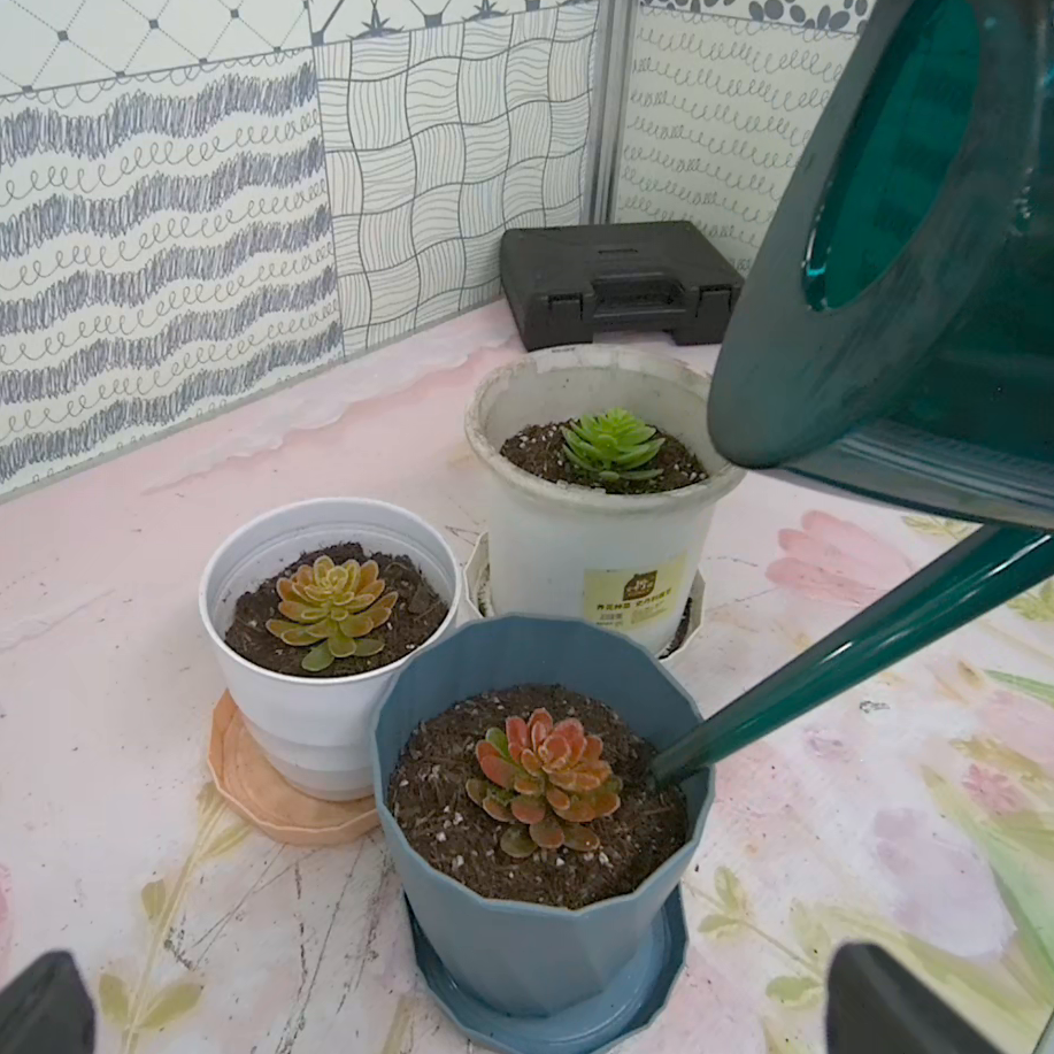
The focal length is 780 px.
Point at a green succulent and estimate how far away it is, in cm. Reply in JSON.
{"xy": [615, 444], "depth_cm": 46.4}
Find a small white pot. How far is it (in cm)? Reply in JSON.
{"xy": [592, 554], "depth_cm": 42.7}
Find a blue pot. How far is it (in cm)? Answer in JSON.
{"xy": [530, 956], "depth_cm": 28.3}
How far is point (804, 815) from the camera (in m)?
0.428
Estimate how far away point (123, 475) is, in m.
0.671
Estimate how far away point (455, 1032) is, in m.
0.350
